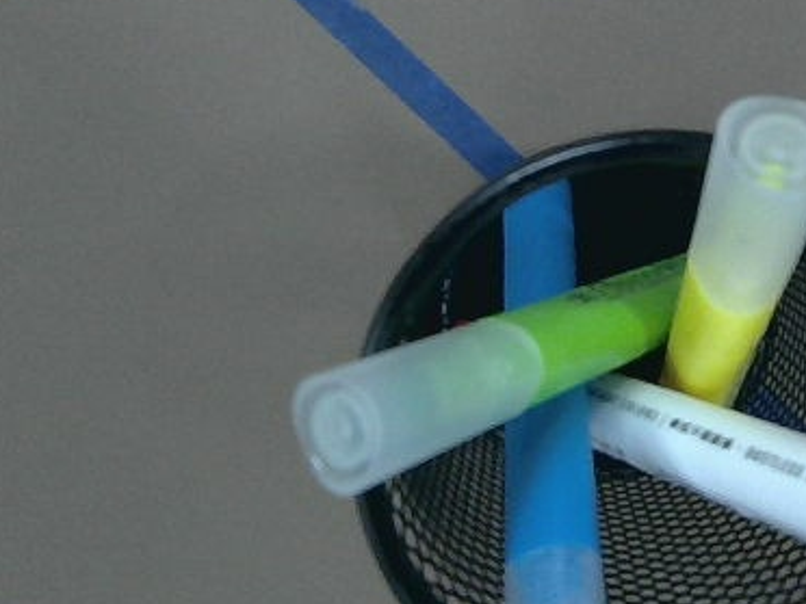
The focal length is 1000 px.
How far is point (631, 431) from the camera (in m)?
0.177
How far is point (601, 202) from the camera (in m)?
0.227
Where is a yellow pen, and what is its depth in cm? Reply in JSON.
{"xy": [778, 148], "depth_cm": 12.9}
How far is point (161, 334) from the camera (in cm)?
23.9
